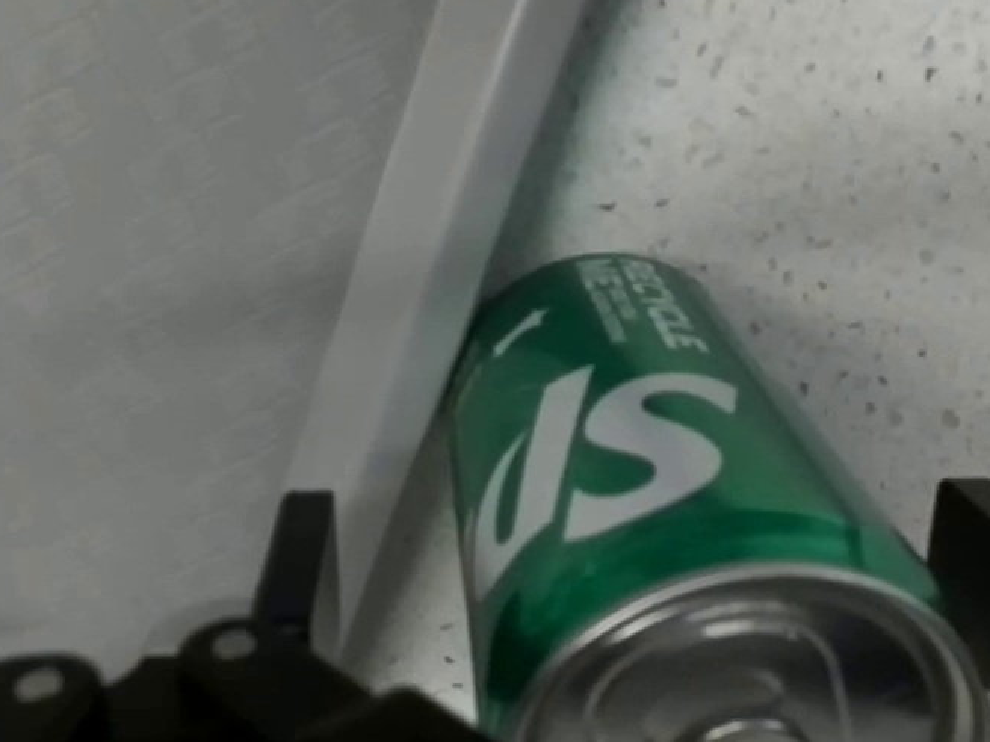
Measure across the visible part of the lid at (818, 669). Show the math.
Actual size ≈ 5.0 cm
Opposite edges: (540, 675), (972, 667)
Size in pixels = √((972 − 540)² + (675 − 667)²) = 432 px
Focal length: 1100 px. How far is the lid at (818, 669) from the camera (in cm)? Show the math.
Distance = focal length × actual size ÷ size in pixels = 1100 × 5.0 ÷ 432 = 12.7 cm
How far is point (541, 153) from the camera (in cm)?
19.4
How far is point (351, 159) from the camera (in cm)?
19.1
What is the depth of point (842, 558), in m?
0.119
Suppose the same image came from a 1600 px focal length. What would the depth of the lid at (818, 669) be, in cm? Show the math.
Distance = focal length × actual size ÷ size in pixels = 1600 × 5.0 ÷ 432 = 18.5 cm
